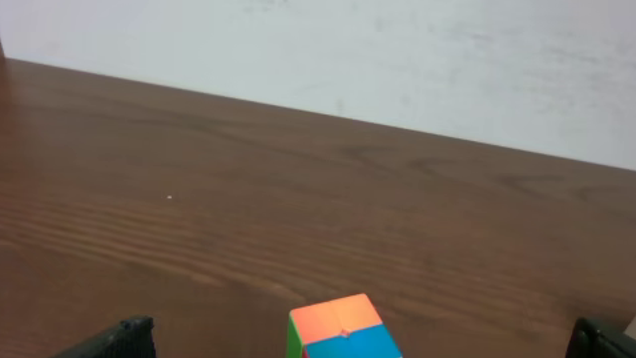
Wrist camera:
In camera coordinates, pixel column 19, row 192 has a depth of 395mm.
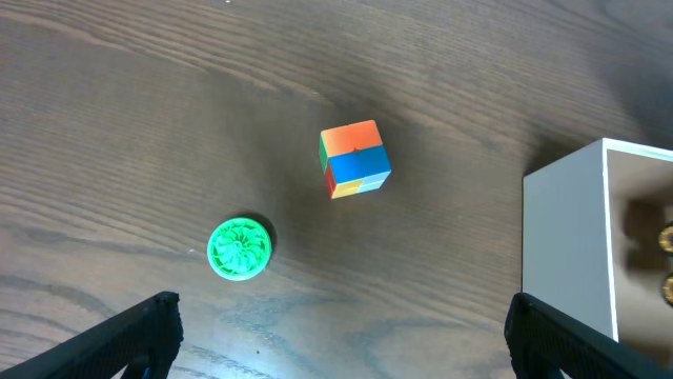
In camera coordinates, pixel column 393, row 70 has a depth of 374mm.
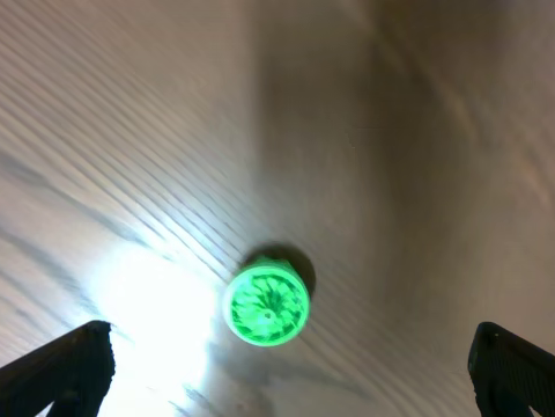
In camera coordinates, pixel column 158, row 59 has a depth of 220mm.
